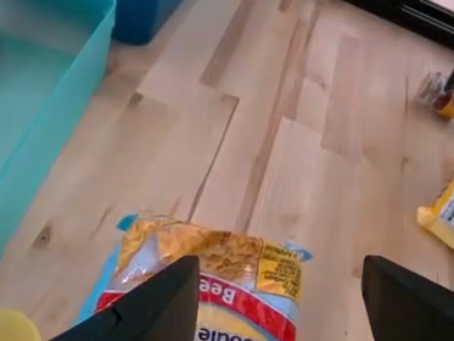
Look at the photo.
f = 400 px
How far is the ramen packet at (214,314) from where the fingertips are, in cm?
The Euclidean distance from the gripper fingertips to the ramen packet at (214,314) is 11.1 cm.
